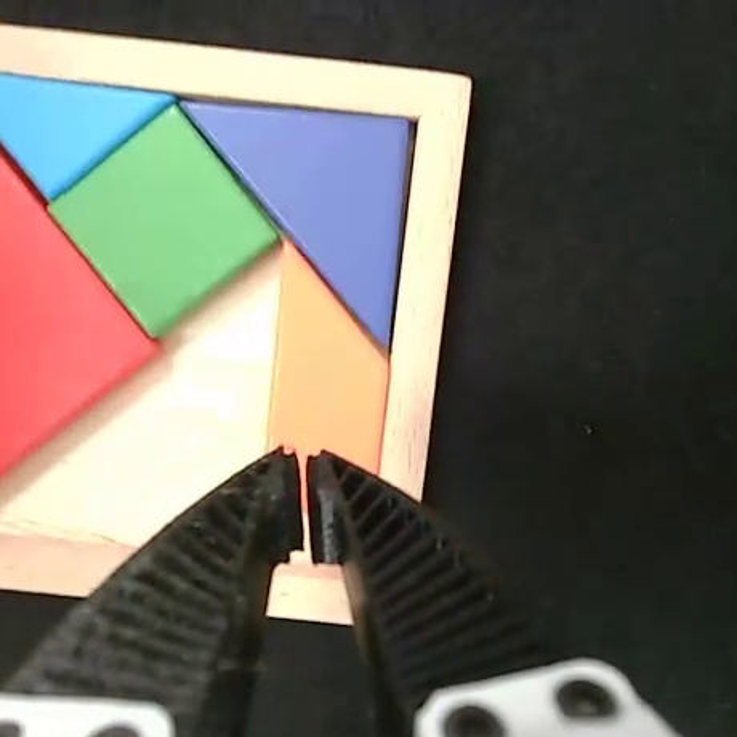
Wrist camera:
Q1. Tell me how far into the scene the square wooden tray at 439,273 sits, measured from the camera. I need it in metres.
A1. 0.159 metres.

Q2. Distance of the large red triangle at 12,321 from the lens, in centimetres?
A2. The large red triangle at 12,321 sits about 16.2 centimetres away.

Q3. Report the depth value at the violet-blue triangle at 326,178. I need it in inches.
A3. Its depth is about 6.2 inches.

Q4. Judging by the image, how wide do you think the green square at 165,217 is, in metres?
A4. Best guess: 0.036 metres.

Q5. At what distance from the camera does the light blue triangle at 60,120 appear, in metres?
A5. Its depth is about 0.158 metres.

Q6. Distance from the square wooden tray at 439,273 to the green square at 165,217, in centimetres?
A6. It's about 6.1 centimetres.

